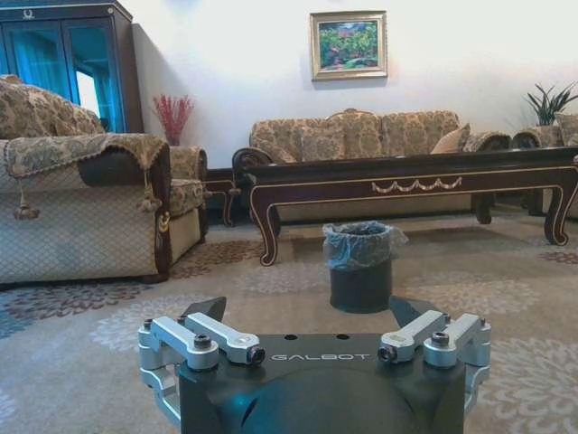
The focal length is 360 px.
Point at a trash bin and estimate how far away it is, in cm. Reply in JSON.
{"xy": [358, 249], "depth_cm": 116.3}
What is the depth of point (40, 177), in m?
1.409
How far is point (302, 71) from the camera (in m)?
3.705
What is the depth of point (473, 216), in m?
2.904
